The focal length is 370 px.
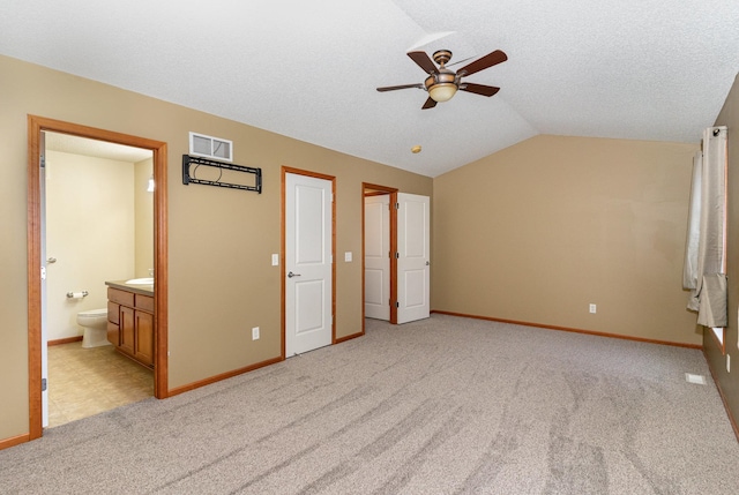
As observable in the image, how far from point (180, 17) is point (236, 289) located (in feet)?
7.20

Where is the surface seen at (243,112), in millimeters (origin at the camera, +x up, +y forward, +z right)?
(1226, 3348, -1147)

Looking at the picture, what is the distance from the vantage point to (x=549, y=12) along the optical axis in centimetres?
226

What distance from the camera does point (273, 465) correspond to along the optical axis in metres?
2.09

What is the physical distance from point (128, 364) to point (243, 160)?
2.46 meters

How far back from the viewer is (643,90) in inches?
122

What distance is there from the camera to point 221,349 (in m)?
3.38

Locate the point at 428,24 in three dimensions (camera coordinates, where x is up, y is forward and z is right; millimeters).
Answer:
(1575, 2607, 420)

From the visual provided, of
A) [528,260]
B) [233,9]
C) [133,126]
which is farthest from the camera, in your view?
[528,260]

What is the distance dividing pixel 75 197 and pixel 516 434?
563cm

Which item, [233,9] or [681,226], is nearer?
[233,9]

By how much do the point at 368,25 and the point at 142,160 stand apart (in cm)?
410

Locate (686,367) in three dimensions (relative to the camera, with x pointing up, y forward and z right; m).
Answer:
(-1.21, 3.73, 3.20)

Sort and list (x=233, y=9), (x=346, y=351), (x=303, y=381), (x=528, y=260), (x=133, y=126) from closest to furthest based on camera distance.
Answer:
(x=233, y=9) < (x=133, y=126) < (x=303, y=381) < (x=346, y=351) < (x=528, y=260)

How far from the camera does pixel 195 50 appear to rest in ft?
8.11

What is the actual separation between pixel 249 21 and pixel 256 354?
2.88 m

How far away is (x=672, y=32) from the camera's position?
87.6 inches

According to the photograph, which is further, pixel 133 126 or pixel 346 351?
pixel 346 351

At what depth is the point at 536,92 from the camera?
11.9 ft

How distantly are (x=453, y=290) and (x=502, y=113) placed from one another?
299 centimetres

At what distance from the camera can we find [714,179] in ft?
10.2

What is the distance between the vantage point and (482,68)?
235 cm
